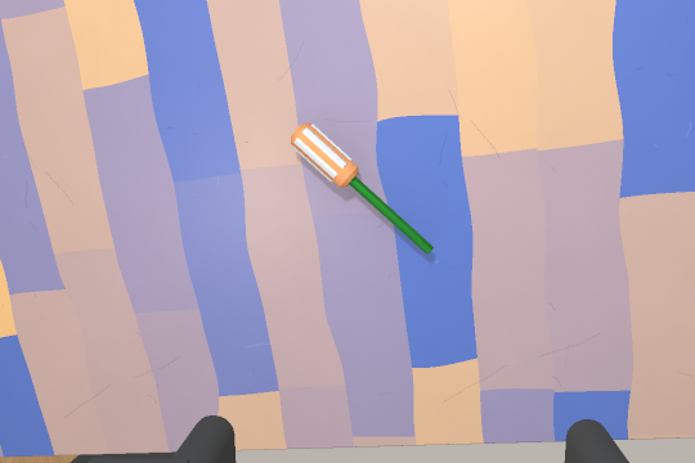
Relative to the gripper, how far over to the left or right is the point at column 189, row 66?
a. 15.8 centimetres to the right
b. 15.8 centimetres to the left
b
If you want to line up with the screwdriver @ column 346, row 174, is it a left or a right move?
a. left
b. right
a
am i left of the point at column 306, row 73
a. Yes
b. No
b
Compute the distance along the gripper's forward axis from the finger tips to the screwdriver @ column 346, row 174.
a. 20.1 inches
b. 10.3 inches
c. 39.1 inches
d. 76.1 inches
b
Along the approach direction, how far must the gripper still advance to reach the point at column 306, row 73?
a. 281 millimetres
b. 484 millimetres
a
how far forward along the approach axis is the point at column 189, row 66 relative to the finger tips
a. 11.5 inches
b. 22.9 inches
a
